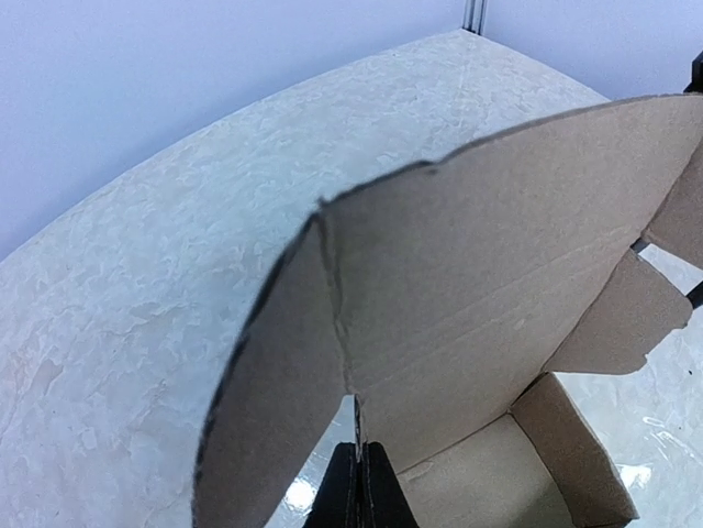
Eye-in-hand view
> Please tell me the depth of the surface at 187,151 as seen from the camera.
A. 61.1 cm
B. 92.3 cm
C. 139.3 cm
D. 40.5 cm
D
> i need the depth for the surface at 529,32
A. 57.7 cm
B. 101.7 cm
A
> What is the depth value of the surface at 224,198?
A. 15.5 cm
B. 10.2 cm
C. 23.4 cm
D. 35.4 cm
D
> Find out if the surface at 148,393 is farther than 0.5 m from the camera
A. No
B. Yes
A
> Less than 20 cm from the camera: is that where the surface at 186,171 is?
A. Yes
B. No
B
